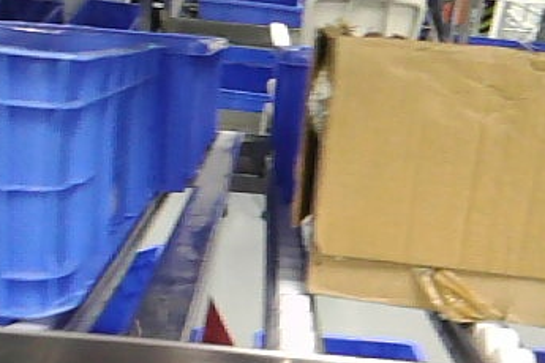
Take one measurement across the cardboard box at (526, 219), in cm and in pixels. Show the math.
Real size ≈ 18.2 cm
Edge pixels: (520, 322), (538, 53)
Apparent size = √((538 − 520)² + (322 − 53)²) = 270 px
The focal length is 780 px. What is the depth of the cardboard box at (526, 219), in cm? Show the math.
Depth = focal length × real size / apparent size = 780 × 18.2 / 270 = 52.6 cm
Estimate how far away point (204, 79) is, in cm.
86.4
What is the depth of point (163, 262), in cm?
58.2
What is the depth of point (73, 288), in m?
0.484
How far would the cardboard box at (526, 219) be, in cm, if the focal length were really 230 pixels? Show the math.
Depth = focal length × real size / apparent size = 230 × 18.2 / 270 = 15.5 cm
